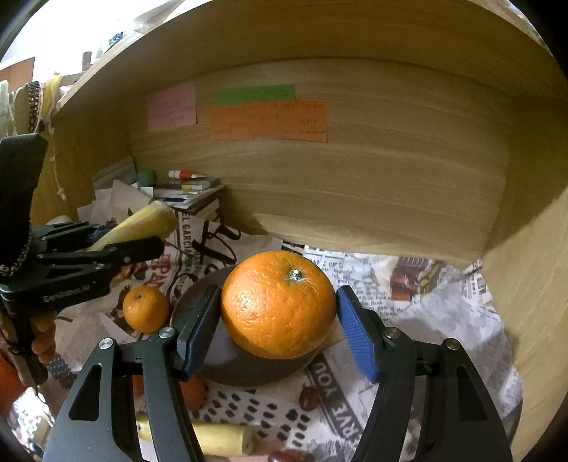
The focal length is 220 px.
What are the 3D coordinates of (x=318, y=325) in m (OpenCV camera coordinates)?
(0.018, 0.041, 0.092)

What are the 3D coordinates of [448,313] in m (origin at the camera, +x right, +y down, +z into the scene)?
(0.269, 0.125, 0.252)

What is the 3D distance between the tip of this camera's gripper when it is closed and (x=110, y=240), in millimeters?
141

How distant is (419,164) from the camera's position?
0.260 metres

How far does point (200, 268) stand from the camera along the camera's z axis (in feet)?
1.209

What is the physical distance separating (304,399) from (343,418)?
0.154ft

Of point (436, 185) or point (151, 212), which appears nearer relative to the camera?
point (151, 212)

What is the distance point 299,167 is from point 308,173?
17 millimetres

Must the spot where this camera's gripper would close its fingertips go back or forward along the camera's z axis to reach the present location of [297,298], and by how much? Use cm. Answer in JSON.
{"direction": "back", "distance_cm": 3.6}

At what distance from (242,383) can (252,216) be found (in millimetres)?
295

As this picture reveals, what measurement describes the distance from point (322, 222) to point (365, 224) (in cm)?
7.3

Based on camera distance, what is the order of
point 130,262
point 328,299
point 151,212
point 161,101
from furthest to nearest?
1. point 161,101
2. point 151,212
3. point 130,262
4. point 328,299

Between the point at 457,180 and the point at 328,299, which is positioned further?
the point at 457,180

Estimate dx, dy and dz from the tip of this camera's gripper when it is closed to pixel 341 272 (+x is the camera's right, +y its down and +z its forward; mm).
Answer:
(108, 28, 235)

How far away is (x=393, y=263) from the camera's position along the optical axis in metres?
0.341

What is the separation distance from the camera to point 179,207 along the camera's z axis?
1.021 ft

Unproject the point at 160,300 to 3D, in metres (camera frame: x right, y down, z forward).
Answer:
(-0.155, 0.086, 0.248)

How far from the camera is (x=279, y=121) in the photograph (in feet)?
1.001

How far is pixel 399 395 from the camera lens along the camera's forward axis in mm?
41

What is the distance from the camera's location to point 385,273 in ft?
1.126

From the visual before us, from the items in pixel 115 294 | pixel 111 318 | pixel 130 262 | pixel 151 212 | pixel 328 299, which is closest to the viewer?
pixel 328 299

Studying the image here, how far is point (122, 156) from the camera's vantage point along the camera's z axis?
1.344 feet

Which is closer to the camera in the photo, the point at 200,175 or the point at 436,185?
the point at 436,185

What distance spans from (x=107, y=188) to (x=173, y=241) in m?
0.222

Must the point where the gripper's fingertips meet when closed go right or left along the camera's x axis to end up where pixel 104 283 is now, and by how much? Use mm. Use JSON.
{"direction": "left", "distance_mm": 104}

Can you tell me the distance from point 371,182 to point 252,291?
0.279 metres

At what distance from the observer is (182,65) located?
23.8cm
